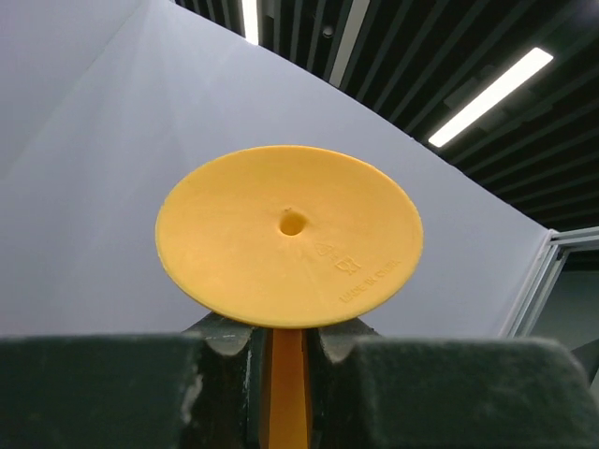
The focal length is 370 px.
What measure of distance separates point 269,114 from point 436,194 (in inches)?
14.85

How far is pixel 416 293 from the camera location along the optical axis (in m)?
0.722

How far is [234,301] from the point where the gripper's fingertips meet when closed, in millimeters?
60

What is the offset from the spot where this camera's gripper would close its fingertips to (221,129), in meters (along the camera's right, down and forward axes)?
(-0.141, -0.214, 0.584)

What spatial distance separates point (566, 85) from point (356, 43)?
1232 millimetres

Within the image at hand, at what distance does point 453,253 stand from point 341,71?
2.382m

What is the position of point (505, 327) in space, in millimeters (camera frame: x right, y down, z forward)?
(428, 203, 729)

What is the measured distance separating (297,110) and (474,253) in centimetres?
46.5

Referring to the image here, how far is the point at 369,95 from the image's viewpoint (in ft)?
9.640

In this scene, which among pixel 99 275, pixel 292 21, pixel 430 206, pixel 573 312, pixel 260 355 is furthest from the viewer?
pixel 573 312

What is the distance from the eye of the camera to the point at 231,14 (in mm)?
2868

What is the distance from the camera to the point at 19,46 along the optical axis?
0.626 metres

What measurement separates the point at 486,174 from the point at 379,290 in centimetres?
332.9

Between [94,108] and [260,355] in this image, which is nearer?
[260,355]

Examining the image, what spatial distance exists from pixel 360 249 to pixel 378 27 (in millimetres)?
2514

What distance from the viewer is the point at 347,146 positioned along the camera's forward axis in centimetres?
73.8

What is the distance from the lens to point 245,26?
112.97 inches

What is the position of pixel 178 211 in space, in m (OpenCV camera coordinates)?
(-0.033, -0.004, 0.106)

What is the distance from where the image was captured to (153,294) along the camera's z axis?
27.17 inches

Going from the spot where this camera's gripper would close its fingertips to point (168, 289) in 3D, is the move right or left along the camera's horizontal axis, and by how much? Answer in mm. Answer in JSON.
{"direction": "left", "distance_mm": 234}

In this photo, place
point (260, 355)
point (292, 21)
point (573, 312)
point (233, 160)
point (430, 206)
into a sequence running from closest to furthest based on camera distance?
point (260, 355), point (233, 160), point (430, 206), point (292, 21), point (573, 312)

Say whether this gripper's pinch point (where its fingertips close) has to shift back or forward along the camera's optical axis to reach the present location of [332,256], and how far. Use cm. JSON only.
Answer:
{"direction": "back", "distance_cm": 5.0}

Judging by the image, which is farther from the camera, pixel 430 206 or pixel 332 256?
pixel 430 206

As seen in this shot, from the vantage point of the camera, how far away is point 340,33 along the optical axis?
2.434 metres

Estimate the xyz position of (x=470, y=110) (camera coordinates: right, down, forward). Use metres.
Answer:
(1.144, -0.748, 2.341)

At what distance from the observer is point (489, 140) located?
2550mm

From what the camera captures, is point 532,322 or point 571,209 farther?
point 571,209
